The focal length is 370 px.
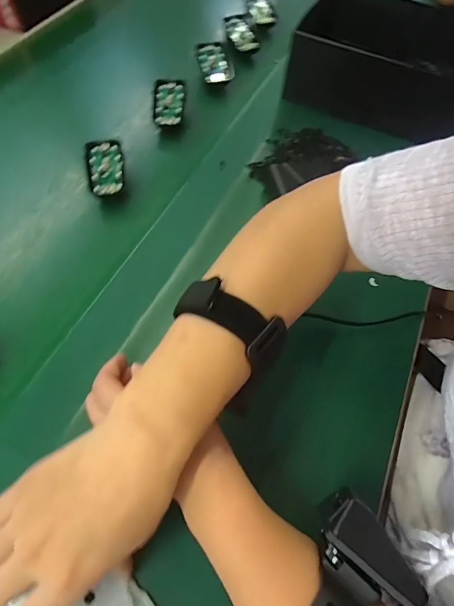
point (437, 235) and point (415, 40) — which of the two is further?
point (415, 40)

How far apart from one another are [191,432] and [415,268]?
0.565 ft

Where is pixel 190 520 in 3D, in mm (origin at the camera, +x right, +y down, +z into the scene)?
(-23, 136, 234)

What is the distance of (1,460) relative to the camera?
0.296m

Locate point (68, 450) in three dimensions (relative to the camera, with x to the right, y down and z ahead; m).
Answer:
(-0.088, 0.082, 0.207)

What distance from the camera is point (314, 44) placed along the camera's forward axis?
462 mm

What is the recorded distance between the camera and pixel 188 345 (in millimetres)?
212

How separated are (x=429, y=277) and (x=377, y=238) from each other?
0.148 ft

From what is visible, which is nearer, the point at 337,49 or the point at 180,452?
the point at 180,452

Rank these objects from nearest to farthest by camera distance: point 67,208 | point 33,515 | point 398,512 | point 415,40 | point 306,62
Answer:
point 33,515, point 398,512, point 67,208, point 306,62, point 415,40

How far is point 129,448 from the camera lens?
0.196m

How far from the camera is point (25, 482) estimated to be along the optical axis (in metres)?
0.207

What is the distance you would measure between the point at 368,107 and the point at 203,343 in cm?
46.1

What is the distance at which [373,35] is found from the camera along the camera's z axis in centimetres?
53.8

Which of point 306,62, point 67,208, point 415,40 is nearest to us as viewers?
point 67,208

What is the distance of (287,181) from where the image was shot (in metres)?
0.414

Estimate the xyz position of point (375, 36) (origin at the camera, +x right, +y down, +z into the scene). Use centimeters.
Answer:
(21.6, -38.5, 53.9)

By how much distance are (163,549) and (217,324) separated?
0.580 feet

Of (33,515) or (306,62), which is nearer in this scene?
(33,515)

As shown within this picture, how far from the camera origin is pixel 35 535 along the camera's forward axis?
0.632ft

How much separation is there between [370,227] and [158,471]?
0.627 ft

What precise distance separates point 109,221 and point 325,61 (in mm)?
341

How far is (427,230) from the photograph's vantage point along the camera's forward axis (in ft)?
0.708
